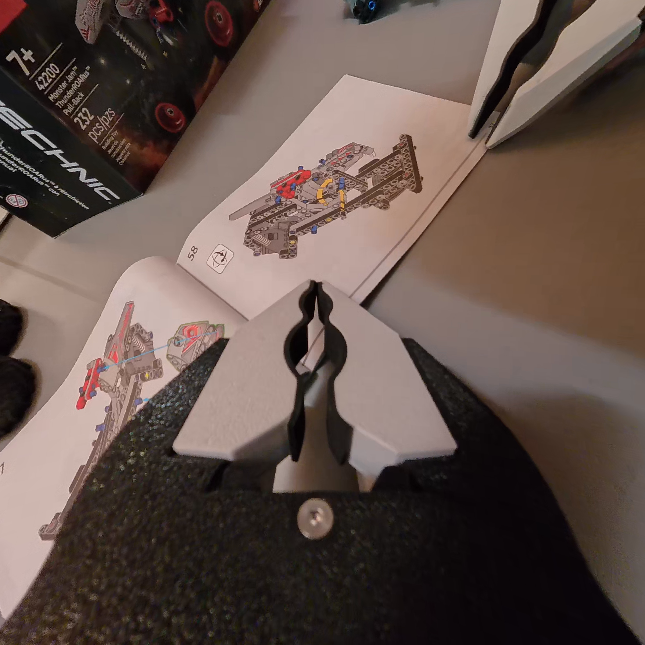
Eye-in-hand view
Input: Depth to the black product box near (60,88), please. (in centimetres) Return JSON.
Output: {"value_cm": 17.3}
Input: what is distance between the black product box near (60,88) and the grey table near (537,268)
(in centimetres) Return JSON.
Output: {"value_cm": 28.8}
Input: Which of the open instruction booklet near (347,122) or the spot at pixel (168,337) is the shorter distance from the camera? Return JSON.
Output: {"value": "spot at pixel (168,337)"}
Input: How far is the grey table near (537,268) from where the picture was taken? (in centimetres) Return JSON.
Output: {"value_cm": 14.7}
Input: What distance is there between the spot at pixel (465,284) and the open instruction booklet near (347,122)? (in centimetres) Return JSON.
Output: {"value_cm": 14.6}
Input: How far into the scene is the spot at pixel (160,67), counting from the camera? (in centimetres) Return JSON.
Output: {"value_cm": 21.7}
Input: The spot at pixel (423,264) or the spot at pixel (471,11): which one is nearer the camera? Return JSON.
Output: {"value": "spot at pixel (423,264)"}
